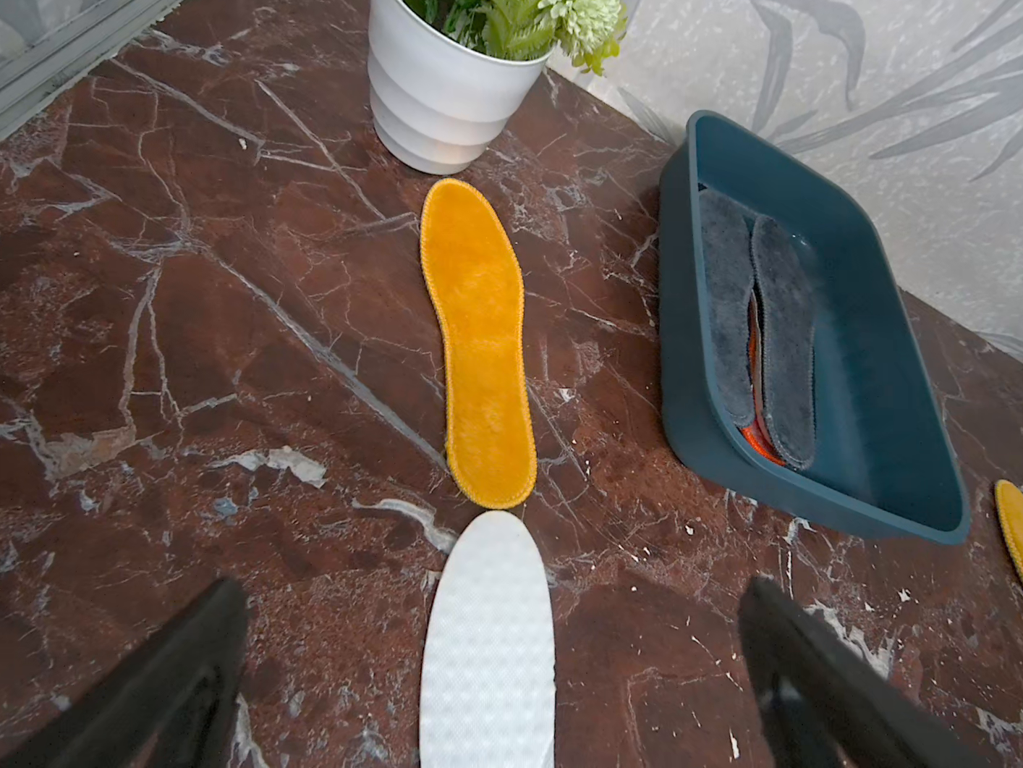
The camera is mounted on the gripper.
**To slide the yellow insole located at <473, 277> away from the grey felt insole located at <782, 281>, which way do I push it, left or right, from the camera's view?**
left

**Suppose the yellow insole located at <473, 277> leans over sideways onto the grey felt insole located at <782, 281>. Which side of the yellow insole located at <473, 277> should be propped, right or left, camera's view?**
right

